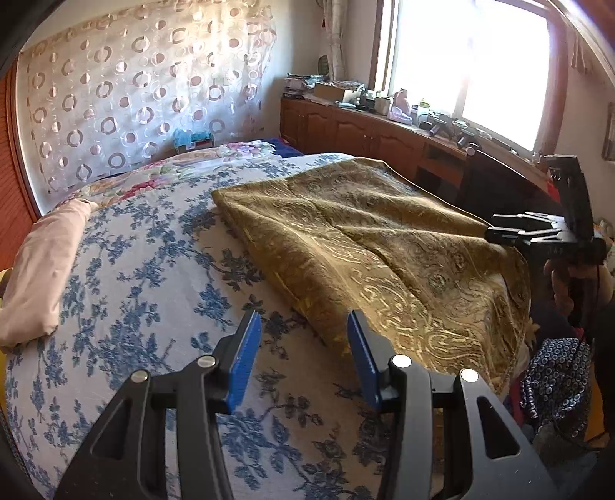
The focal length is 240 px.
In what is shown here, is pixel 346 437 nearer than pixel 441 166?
Yes

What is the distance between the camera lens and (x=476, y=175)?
0.61 metres

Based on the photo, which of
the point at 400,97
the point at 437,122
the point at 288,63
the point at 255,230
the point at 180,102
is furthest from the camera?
the point at 288,63

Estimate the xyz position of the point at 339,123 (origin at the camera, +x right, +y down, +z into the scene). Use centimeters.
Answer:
(24.5, -94.7, 150.5)

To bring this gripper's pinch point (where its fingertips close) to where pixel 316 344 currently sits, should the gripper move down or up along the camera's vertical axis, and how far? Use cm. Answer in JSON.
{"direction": "down", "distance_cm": 3.3}

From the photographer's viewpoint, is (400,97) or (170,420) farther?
(400,97)

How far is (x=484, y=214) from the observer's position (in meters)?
0.66

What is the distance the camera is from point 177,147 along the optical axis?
5.037 ft

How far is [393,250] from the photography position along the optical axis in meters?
0.21

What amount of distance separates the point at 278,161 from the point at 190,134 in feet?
5.49

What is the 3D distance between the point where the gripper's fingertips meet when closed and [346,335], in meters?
0.03

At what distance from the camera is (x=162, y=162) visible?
108.2 centimetres

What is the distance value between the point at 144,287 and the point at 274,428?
0.17 m

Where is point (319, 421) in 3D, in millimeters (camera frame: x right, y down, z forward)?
(9, 108, 126)

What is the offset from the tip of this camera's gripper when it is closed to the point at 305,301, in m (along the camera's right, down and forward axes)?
(0.000, 0.000, 0.043)

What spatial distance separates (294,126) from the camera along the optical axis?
193.6 centimetres

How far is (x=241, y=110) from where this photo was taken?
68.43 inches

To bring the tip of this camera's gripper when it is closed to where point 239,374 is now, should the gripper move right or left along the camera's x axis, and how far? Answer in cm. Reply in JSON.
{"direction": "left", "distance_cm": 2.4}

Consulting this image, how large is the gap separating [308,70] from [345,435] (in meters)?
2.59

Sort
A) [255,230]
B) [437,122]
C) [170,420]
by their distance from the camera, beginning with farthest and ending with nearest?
[437,122] → [255,230] → [170,420]

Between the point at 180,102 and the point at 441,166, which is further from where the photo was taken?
the point at 180,102

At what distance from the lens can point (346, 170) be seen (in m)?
0.35

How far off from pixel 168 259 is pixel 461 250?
1.026 feet

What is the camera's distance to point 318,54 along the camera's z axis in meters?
1.73

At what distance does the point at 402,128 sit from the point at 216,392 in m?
1.45

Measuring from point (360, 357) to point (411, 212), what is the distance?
23.5 cm

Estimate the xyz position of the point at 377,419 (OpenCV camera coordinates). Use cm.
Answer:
(4.9, 11.2, 12.7)
